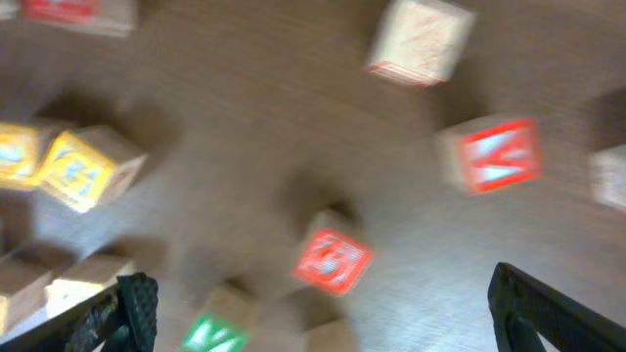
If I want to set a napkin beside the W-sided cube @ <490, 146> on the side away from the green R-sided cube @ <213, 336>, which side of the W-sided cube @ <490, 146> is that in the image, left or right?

Right.

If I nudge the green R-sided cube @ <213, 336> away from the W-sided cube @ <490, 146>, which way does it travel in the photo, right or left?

Left.

